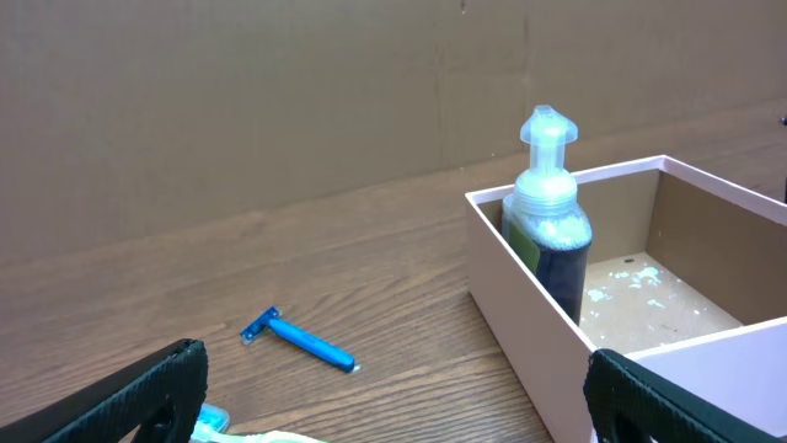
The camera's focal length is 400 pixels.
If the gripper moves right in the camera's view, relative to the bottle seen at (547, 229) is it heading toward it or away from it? toward it
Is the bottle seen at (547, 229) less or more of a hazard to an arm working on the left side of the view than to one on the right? less
